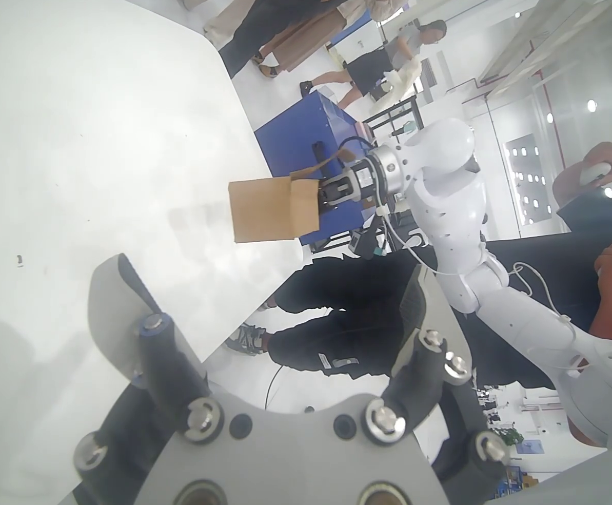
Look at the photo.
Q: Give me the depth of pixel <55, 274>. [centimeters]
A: 22.5 cm
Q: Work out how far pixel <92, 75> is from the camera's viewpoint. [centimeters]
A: 30.5 cm
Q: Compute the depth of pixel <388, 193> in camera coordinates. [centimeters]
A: 37.4 cm
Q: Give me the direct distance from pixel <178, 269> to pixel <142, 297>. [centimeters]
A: 30.1 cm
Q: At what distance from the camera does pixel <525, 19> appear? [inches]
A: 159.8 in
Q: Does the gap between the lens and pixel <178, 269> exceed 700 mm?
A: nope
